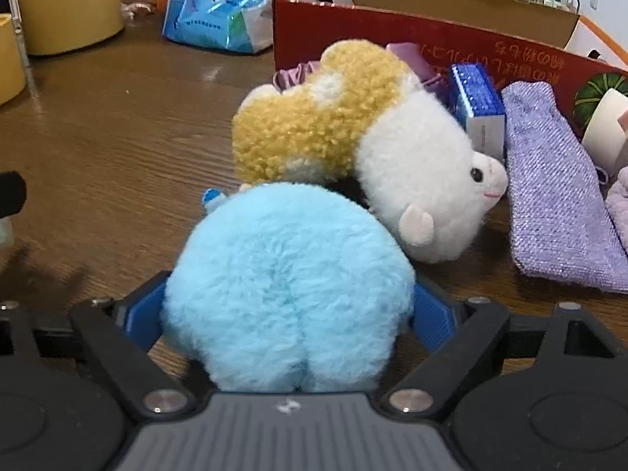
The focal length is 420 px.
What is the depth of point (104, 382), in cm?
7.1
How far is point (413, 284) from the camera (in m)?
0.132
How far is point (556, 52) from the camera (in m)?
0.260
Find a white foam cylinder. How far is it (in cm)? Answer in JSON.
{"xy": [603, 140], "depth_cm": 23.0}
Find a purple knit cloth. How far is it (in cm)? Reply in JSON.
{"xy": [563, 229], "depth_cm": 16.7}
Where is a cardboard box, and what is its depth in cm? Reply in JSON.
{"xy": [521, 41], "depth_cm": 26.7}
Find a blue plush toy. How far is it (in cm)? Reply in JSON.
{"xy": [290, 290], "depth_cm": 12.3}
